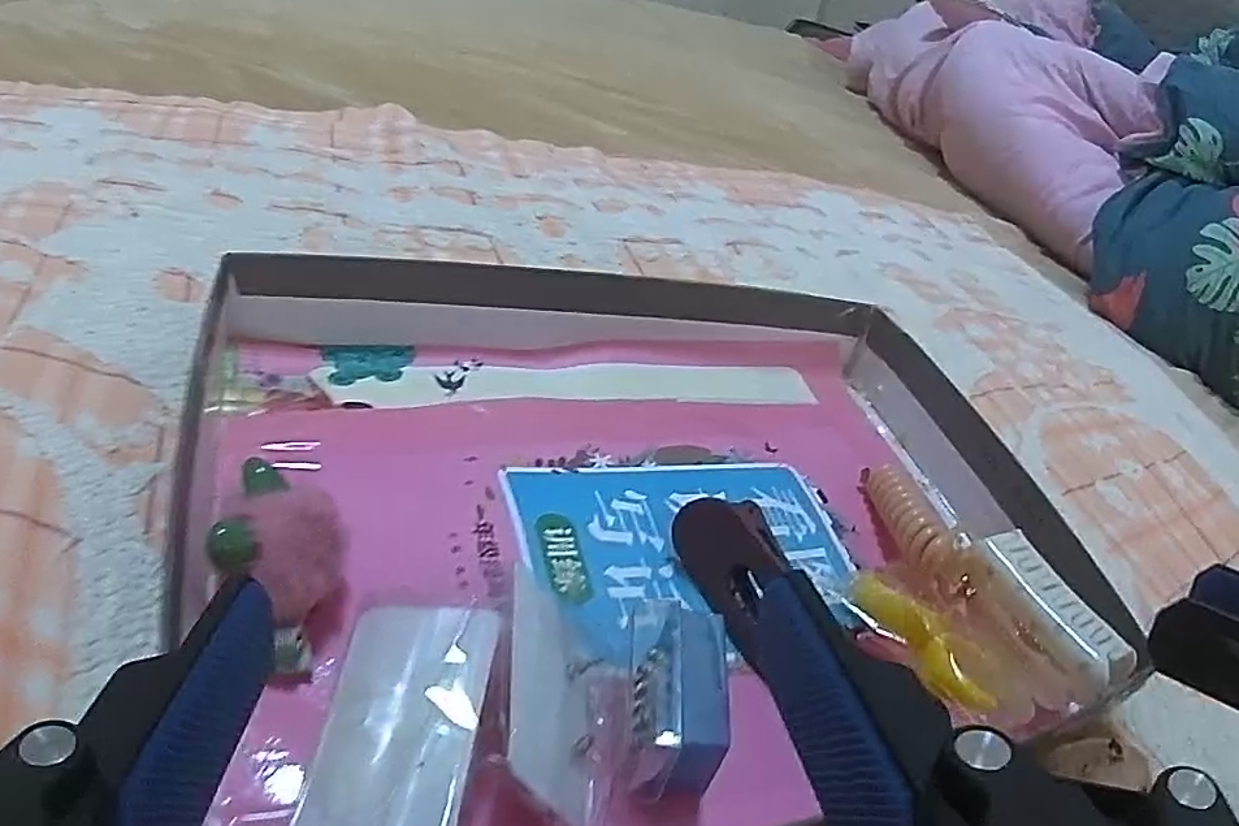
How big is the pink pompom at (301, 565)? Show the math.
Physical size ≈ 3.1 cm
Edges: (280, 490), (313, 608)
Size in pixels = √((313 − 280)² + (608 − 490)²) = 123 px
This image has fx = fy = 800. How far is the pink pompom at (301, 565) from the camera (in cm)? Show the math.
Distance from the camera = focal length × physical size ÷ size in pixels = 800 × 3.1 ÷ 123 = 20.2 cm
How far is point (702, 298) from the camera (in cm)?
34.3
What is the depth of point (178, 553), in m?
0.18
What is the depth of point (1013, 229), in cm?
76.4
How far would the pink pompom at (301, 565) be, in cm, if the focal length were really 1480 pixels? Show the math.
Distance from the camera = focal length × physical size ÷ size in pixels = 1480 × 3.1 ÷ 123 = 37.3 cm
